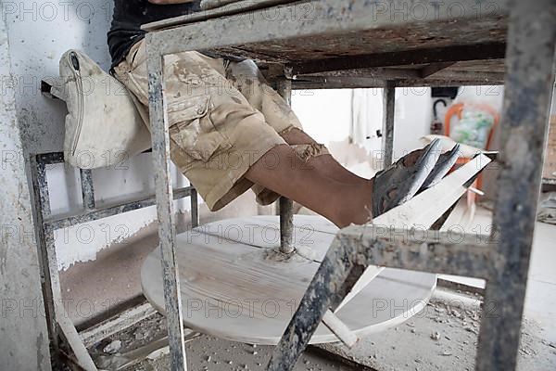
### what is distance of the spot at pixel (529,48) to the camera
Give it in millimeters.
about 766 millimeters

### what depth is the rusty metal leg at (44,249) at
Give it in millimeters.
about 1661 millimeters

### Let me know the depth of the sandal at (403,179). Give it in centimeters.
about 117.1 centimeters

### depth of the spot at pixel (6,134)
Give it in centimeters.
about 141.9 centimeters

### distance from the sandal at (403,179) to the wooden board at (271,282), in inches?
about 20.8 inches

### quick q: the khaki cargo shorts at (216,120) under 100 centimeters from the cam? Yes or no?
no

